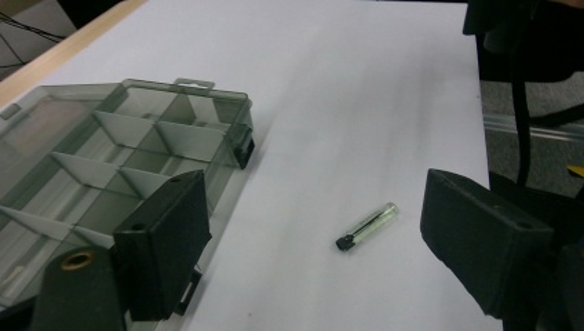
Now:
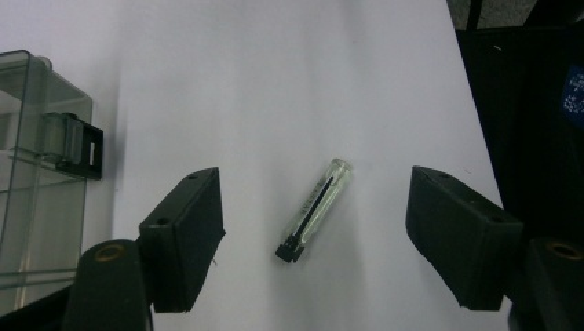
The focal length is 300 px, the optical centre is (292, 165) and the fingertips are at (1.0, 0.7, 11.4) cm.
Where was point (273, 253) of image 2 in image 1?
[334, 241]
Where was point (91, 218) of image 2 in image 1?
[228, 191]
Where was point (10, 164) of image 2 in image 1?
[221, 140]
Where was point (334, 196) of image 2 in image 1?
[382, 223]
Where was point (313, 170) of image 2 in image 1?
[373, 205]
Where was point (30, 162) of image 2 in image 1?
[227, 144]
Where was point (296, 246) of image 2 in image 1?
[351, 241]
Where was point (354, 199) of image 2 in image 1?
[395, 232]
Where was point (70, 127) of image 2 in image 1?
[248, 135]
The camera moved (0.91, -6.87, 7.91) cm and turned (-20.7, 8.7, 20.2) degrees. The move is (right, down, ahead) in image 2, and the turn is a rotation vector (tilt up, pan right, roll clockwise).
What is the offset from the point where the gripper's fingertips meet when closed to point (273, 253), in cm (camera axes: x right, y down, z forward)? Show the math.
Same point in image 1: (334, 241)
Lens distortion: small
Corrected for the turn = (334, 241) rotated by (20.7, -8.7, -20.2) degrees = (292, 122)
Disparity in y = 122 − 253 = -131 px
Pixels from centre = 122 − 165 = -43 px
Depth = (focal length × move down − pixels from centre × move ahead) / disparity = (300 × (-6.87) − (-43) × 7.91) / (-131) = (-2061 − (-340.13)) / (-131) = -1720.87 / (-131) = 13.1 cm
Right of the camera = (x − centre x) × depth / focal length = (273 − 292) × 13.1 / 300 = -0.8 cm
Down from the camera = (y − centre y) × depth / focal length = (253 − 165) × 13.1 / 300 = 3.8 cm
From the fingertips = (right, down, depth) − fingertips = (-0.8, 3.8, 13.1) − (1.0, 0.7, 11.4) = (-1.8, 3.1, 1.7) cm
Between the fingers? no
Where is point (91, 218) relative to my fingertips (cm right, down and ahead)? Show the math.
Same point in image 1: (228, 191)
Lens distortion: small
Corrected for the turn = (228, 191) rotated by (20.7, -8.7, -20.2) degrees = (171, 112)
Disparity in y = 112 − 218 = -106 px
Pixels from centre = 112 − 165 = -53 px
Depth = (focal length × move down − pixels from centre × move ahead) / disparity = (300 × (-6.87) − (-53) × 7.91) / (-106) = (-2061 − (-419.23)) / (-106) = -1641.77 / (-106) = 15.5 cm
Right of the camera = (x − centre x) × depth / focal length = (91 − 292) × 15.5 / 300 = -10.4 cm
Down from the camera = (y − centre y) × depth / focal length = (218 − 165) × 15.5 / 300 = 2.7 cm
From the fingertips = (right, down, depth) − fingertips = (-10.4, 2.7, 15.5) − (1.0, 0.7, 11.4) = (-11.4, 2.0, 4.1) cm
Between the fingers? no
